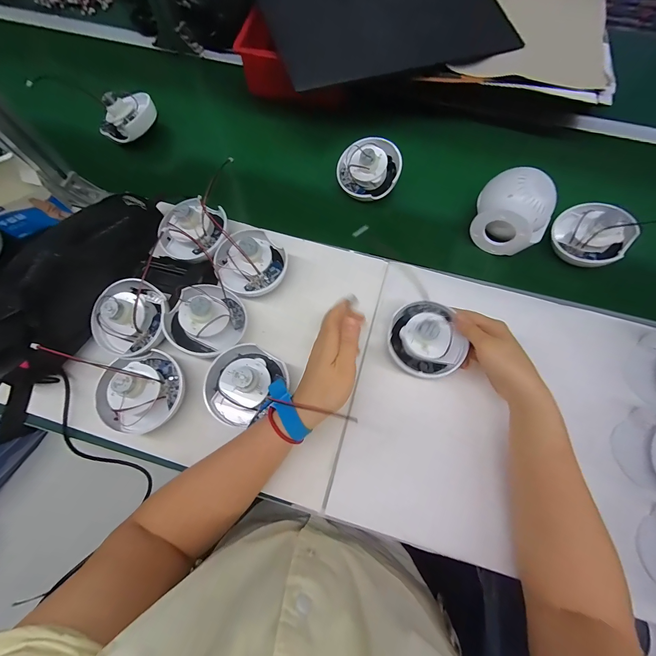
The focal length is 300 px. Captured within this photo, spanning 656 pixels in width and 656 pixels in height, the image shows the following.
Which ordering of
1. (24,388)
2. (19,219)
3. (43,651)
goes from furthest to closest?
1. (19,219)
2. (24,388)
3. (43,651)

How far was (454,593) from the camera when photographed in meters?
0.573

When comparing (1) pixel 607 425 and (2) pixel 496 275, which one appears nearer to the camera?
(1) pixel 607 425

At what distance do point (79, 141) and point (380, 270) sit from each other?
1.712 feet

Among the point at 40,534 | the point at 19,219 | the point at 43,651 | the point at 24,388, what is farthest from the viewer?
the point at 40,534

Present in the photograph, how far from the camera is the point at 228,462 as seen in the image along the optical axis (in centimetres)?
34.0

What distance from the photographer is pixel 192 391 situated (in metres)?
0.420

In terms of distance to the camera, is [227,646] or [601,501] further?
[601,501]

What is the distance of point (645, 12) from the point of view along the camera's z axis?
1.241 meters

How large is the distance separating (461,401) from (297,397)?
9.48 inches

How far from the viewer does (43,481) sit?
625 mm

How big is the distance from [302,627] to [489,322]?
363 millimetres

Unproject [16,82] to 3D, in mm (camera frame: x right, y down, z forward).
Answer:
(-416, -328, 398)

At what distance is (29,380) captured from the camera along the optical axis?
0.404 meters

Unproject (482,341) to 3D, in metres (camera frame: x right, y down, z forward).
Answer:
(0.197, 0.018, 0.381)

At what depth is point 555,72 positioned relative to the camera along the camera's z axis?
568 millimetres

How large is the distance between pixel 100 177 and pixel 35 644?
0.620m

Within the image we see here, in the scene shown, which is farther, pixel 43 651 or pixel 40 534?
pixel 40 534

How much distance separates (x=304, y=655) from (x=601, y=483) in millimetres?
453

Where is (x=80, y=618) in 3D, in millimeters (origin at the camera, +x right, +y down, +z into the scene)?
(-192, 226, 232)

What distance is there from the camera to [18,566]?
58.3 centimetres

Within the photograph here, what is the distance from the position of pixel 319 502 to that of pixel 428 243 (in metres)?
0.486

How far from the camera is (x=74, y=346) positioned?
1.374 feet
